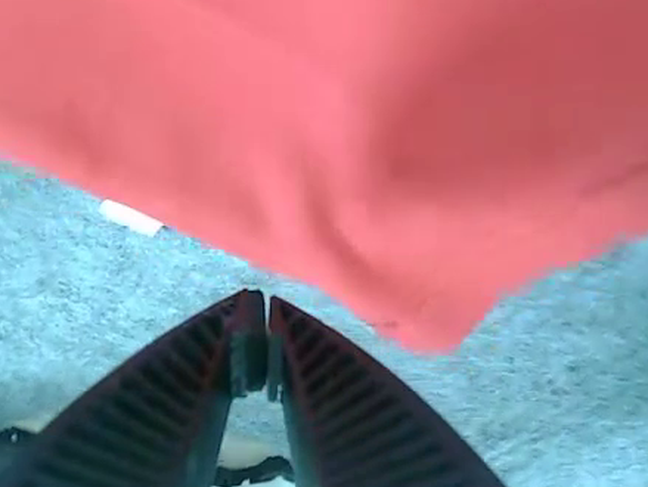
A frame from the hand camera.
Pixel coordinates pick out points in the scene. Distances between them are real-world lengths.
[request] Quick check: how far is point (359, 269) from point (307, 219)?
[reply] 2.2 cm
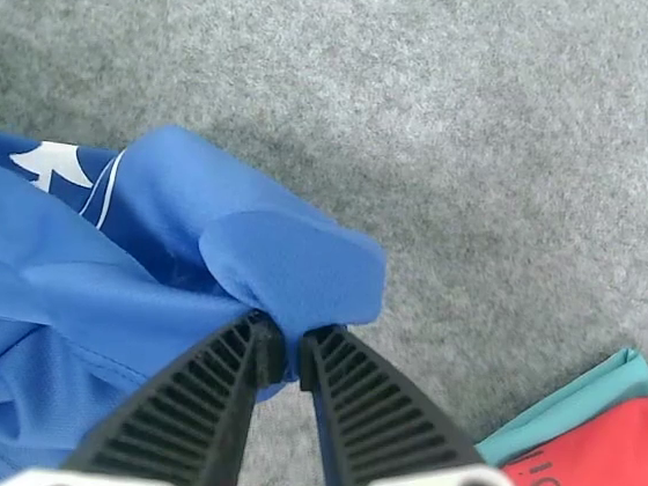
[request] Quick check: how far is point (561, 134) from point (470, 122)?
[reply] 5.3 cm
